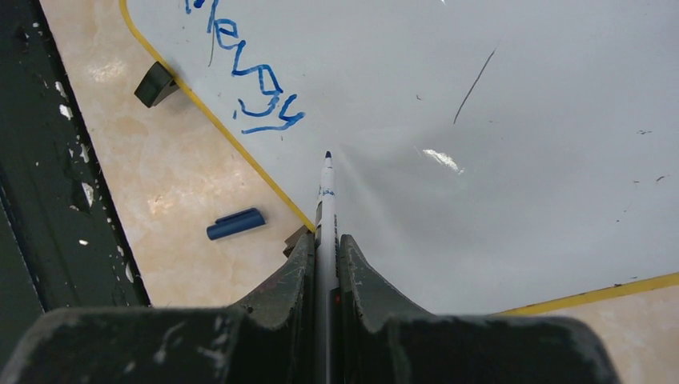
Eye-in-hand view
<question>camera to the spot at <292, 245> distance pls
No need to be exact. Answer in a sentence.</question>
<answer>The distance from the camera to the spot at <292, 245> is 251 mm.</answer>
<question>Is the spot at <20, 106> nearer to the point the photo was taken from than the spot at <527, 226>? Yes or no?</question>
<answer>no</answer>
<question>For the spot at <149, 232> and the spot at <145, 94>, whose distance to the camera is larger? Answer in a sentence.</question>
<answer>Comparing the spot at <149, 232> with the spot at <145, 94>, the object at greater depth is the spot at <149, 232>.</answer>
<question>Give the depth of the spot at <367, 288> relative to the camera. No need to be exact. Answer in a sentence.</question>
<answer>Relative to the camera, the spot at <367, 288> sits at a depth of 85 mm.</answer>
